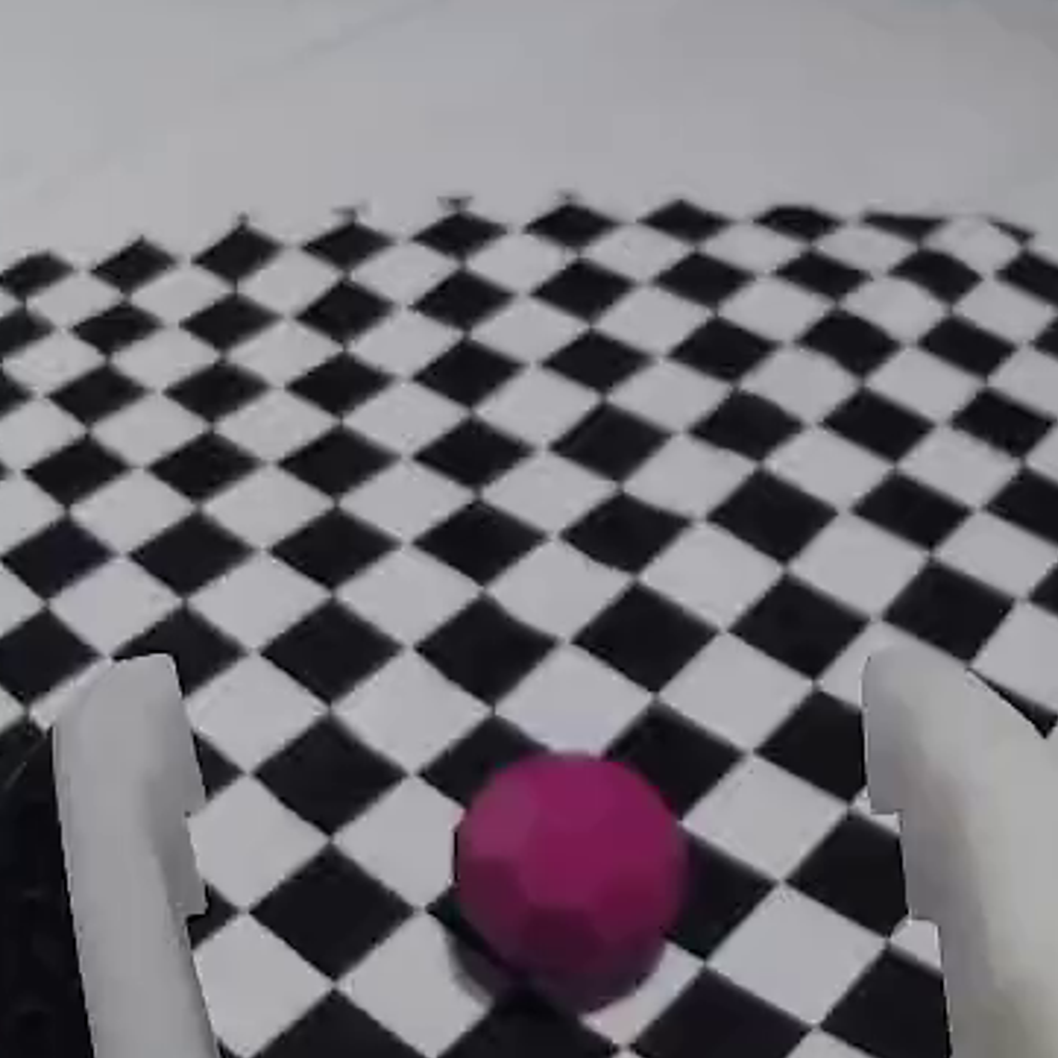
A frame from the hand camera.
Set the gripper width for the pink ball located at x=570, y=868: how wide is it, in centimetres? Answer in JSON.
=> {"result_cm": 3.5}
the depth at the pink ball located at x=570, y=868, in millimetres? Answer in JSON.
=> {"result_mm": 211}
